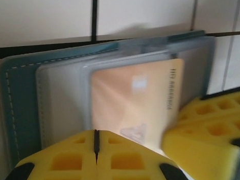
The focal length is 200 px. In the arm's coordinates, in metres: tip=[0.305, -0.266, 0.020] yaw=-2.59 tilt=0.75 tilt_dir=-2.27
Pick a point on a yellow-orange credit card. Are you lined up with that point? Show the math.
Yellow-orange credit card: at (135, 97)
Spot straight below the gripper: (80, 129)
Offset right in the image ≈ 0.023 m
Offset up in the image ≈ 0.016 m
Image right, in the arm's axes = (cos(yaw), sin(yaw)) = (cos(-2.59), sin(-2.59)) = (-0.852, -0.524)
Image up, in the arm's axes = (-sin(yaw), cos(yaw)) = (0.524, -0.852)
Move = offset right × image right + offset up × image up = 0.023 × (-0.852, -0.524) + 0.016 × (0.524, -0.852) = (-0.011, -0.026) m
New position = tip + move = (0.305, -0.266) + (-0.011, -0.026) = (0.294, -0.292) m
Distance to move = √((-0.011)² + (-0.026)²) = 0.028 m
Lined up (within 0.02 m)? 0.028 ≥ 0.02, so no
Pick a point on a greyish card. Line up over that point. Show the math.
Greyish card: at (62, 97)
Spot straight below the gripper: (80, 129)
Offset right in the image ≈ -0.013 m
Offset up in the image ≈ 0.023 m
Image right, in the arm's axes = (cos(yaw), sin(yaw)) = (cos(-2.59), sin(-2.59)) = (-0.852, -0.524)
Image up, in the arm's axes = (-sin(yaw), cos(yaw)) = (0.524, -0.852)
Move = offset right × image right + offset up × image up = -0.013 × (-0.852, -0.524) + 0.023 × (0.524, -0.852) = (0.023, -0.013) m
New position = tip + move = (0.305, -0.266) + (0.023, -0.013) = (0.328, -0.279) m
Distance to move = √(0.023² + (-0.013)²) = 0.026 m
Already lined up (within 0.02 m)? 0.026 ≥ 0.02, so no
